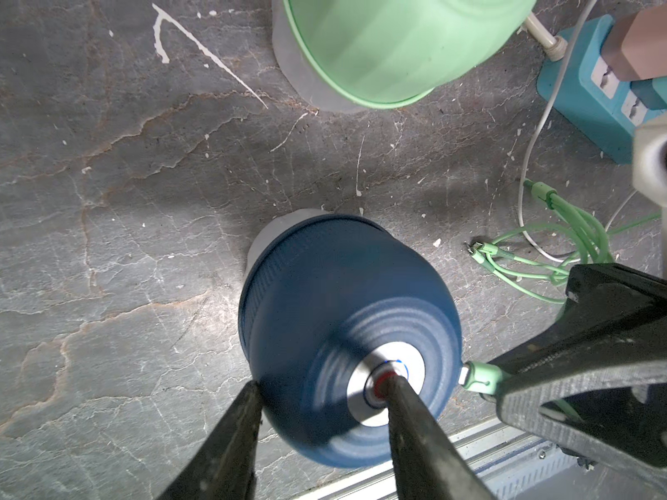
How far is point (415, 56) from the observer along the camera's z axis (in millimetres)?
88

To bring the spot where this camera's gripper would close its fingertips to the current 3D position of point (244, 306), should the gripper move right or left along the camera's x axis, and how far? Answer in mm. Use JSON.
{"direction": "left", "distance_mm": 33}

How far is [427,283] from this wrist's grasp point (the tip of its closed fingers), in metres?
0.050

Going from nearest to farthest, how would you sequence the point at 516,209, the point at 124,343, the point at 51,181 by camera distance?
1. the point at 51,181
2. the point at 124,343
3. the point at 516,209

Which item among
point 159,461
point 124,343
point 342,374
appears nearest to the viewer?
point 342,374

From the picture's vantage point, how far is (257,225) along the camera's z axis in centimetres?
17.6

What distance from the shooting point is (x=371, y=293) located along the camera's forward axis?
88 millimetres

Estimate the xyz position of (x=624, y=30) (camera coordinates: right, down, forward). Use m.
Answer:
(0.206, -0.146, 0.198)

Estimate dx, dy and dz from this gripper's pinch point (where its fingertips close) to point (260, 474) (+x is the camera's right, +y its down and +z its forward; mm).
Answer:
(-56, 120, 131)

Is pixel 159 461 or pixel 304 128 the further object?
pixel 159 461

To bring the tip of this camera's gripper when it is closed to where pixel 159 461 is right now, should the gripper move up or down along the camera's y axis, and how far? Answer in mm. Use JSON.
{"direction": "down", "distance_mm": 90}

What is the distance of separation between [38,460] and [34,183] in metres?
0.156

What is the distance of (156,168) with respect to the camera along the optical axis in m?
0.149

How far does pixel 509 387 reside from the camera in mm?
110

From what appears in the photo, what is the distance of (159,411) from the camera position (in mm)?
186

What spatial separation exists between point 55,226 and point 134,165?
1.94 inches

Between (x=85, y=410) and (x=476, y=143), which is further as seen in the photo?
(x=476, y=143)

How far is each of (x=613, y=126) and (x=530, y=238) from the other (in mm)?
104

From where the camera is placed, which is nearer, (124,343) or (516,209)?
(124,343)

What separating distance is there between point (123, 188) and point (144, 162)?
0.056 ft

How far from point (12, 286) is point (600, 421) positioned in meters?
0.276

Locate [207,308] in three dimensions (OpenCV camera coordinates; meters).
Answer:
(-0.081, 0.034, 0.179)

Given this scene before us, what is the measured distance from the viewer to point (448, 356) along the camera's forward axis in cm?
10.2

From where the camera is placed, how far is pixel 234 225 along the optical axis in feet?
0.561

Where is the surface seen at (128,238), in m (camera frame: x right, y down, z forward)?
(-0.115, -0.006, 0.154)

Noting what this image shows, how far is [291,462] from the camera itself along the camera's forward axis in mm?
236

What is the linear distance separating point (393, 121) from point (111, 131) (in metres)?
0.165
